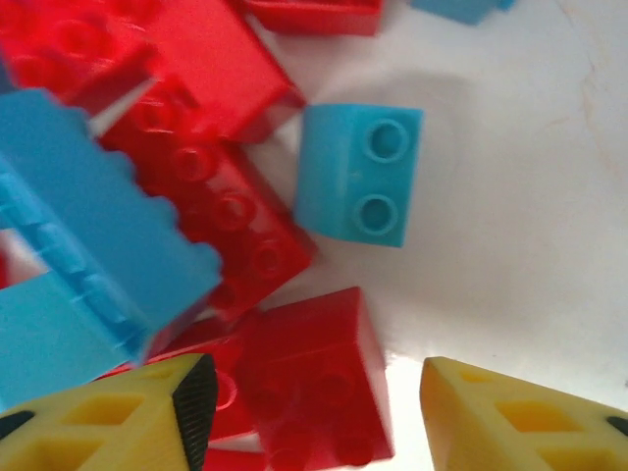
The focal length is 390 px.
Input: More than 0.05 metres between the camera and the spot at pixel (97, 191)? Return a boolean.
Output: true
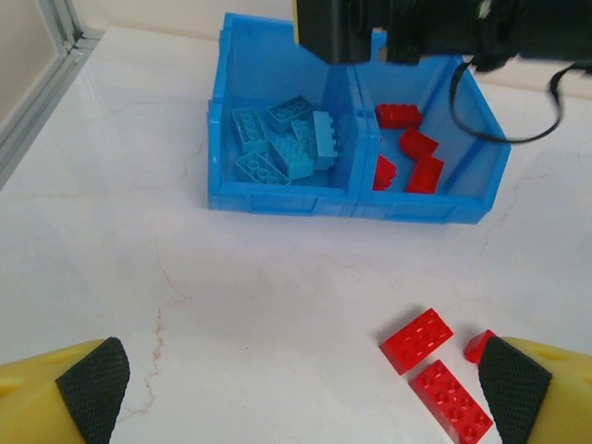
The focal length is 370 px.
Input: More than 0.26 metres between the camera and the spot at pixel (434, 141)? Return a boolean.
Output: true
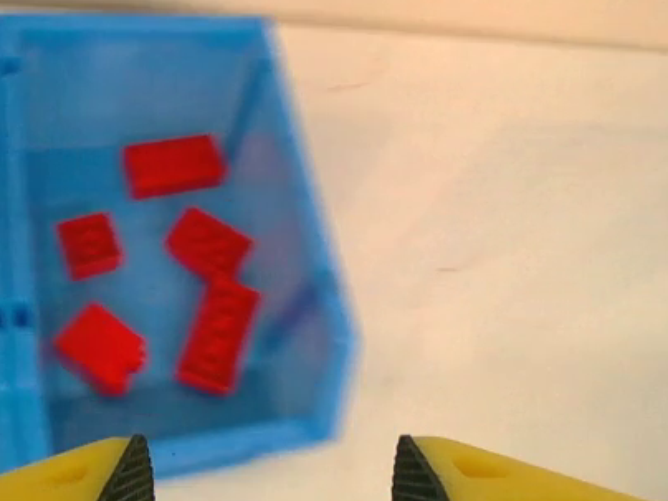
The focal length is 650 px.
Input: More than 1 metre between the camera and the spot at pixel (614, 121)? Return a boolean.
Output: false
